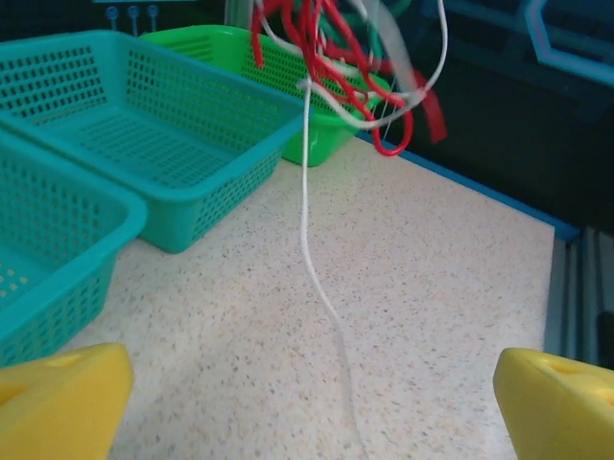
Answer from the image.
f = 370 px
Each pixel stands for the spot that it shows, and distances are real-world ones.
* **d(pixel <102, 79>, pixel <389, 358>):** 54 centimetres
* **nearest pick (pixel <389, 358>, pixel <542, 213>):** pixel <389, 358>
* **pixel <102, 79> camera distance:** 54 centimetres
* **line length pixel <285, 378> to pixel <563, 217>:** 55 centimetres
* **est. distance pixel <47, 57> to pixel <311, 380>:** 51 centimetres
* **viewer distance to pixel <47, 57>:** 47 centimetres
